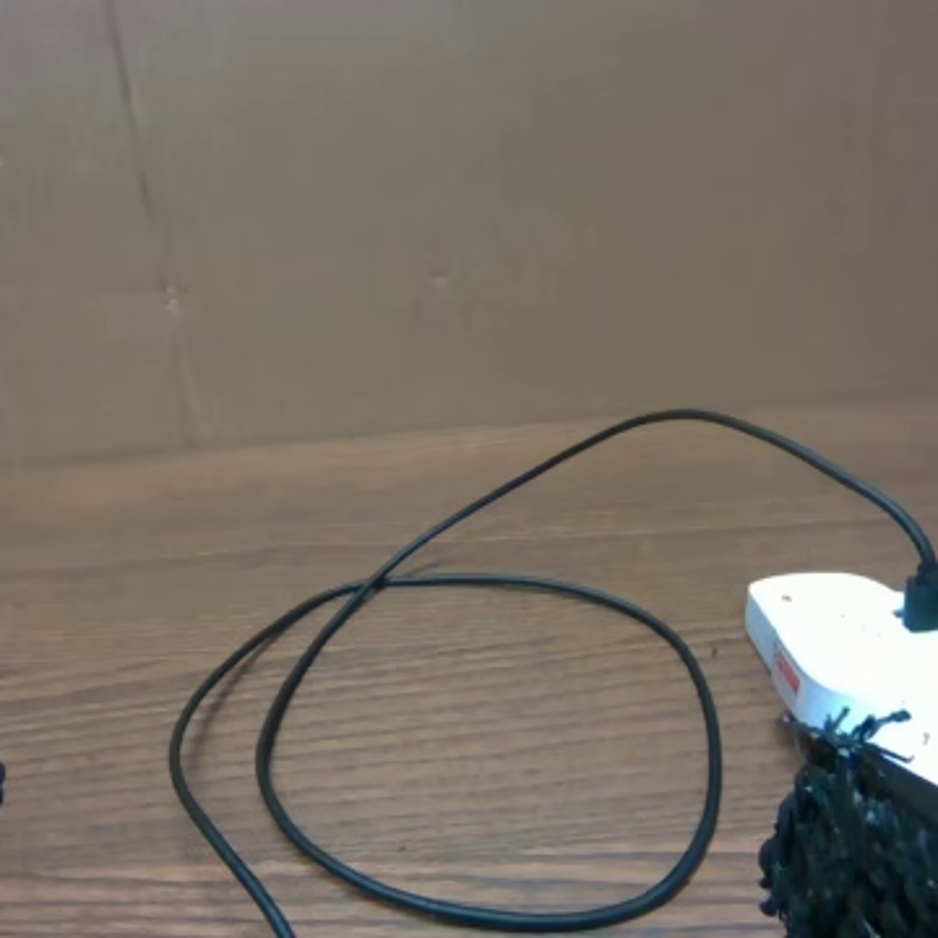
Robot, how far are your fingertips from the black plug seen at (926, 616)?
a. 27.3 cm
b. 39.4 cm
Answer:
a.
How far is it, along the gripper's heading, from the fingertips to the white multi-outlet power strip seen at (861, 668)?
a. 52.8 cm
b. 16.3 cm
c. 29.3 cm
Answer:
b.
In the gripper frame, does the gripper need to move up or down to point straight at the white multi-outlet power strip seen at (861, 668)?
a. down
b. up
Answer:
a.
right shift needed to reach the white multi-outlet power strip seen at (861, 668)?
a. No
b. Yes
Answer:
b.
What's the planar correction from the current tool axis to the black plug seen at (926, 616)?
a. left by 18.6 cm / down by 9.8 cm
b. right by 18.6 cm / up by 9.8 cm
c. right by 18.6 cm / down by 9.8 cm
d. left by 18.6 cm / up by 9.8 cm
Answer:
c.
